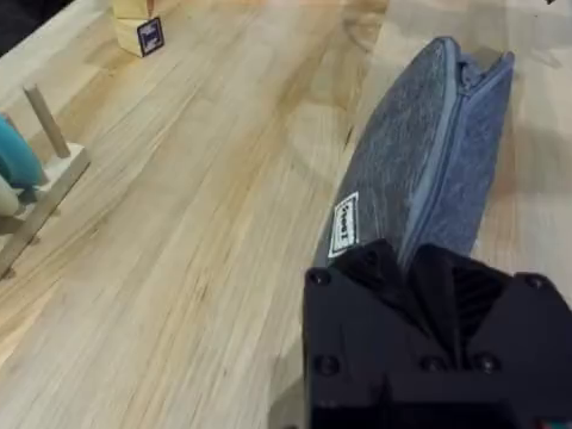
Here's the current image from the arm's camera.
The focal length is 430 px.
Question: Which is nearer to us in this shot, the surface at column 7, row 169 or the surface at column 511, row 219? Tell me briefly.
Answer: Should be the surface at column 7, row 169.

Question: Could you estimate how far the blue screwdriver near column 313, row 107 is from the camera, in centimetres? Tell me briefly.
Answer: I don't see any blue screwdriver in this image.

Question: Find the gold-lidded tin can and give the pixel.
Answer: I can't spot any gold-lidded tin can.

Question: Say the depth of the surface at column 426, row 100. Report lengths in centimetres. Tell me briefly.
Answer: About 24.3 cm.

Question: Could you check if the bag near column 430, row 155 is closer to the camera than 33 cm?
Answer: Yes

